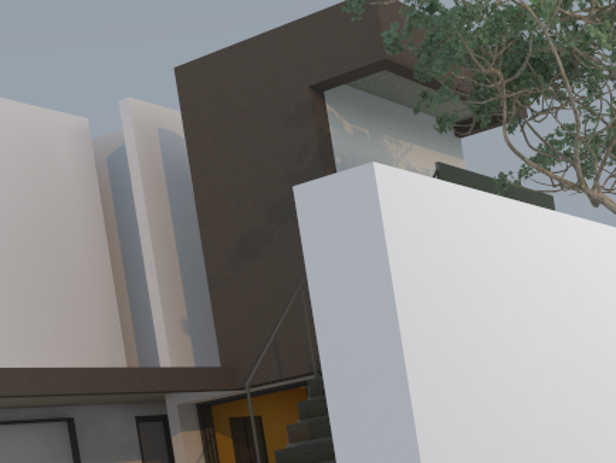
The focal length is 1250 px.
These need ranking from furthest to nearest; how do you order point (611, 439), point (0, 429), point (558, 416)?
point (0, 429) > point (611, 439) > point (558, 416)

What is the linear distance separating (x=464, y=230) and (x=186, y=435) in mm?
8837

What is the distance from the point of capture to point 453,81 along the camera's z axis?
48.8 ft

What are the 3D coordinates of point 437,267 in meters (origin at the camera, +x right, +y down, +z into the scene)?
(0.68, 0.19, 6.64)

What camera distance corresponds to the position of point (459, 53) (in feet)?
38.3

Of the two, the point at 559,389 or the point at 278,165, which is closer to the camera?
the point at 559,389

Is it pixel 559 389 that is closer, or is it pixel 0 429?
pixel 559 389

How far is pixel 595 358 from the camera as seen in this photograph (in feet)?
27.2

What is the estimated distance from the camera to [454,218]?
6.94m

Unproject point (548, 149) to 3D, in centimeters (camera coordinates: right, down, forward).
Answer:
(255, -86, 1352)

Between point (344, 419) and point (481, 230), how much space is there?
5.09 ft

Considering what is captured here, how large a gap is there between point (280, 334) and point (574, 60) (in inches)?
167

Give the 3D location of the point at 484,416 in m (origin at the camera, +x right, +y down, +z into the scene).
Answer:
(0.95, 0.99, 6.70)

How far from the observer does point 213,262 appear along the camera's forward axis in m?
14.6

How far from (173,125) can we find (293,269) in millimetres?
3407

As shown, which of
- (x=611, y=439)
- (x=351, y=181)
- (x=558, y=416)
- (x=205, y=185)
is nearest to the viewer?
(x=351, y=181)

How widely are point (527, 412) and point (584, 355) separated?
3.62 feet

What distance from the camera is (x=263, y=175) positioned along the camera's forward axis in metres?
14.3

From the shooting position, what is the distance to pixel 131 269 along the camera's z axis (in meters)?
16.8

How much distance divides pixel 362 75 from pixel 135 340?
4965 millimetres

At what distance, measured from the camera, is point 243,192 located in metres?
14.5

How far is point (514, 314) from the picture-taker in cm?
733

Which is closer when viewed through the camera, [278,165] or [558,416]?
[558,416]
